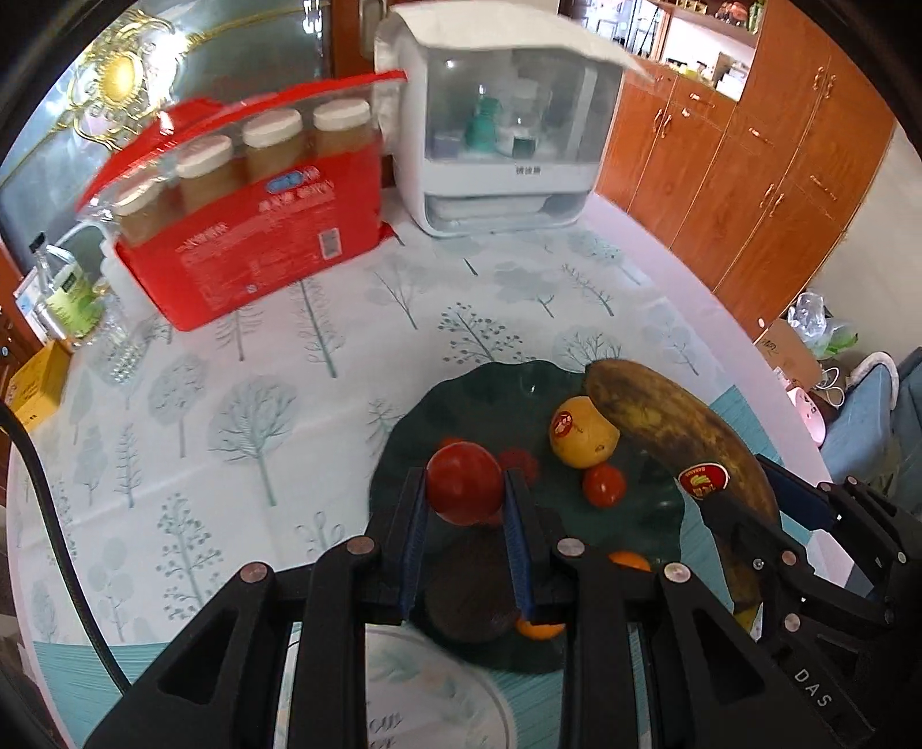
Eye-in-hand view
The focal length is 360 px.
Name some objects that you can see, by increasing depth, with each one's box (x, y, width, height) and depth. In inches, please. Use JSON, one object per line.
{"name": "banana", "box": [584, 360, 196, 253], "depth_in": 5.0}
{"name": "orange fruit", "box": [516, 617, 49, 24], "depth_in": 7.3}
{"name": "red package of jars", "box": [78, 70, 328, 260], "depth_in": 8.9}
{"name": "yellow fruit with sticker", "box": [549, 396, 71, 73], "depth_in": 9.4}
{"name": "dark green plate", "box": [369, 361, 315, 312], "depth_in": 11.3}
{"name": "wooden cabinet", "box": [629, 102, 93, 144], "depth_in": 47.5}
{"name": "wooden cabinet", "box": [596, 81, 72, 129], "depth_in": 51.0}

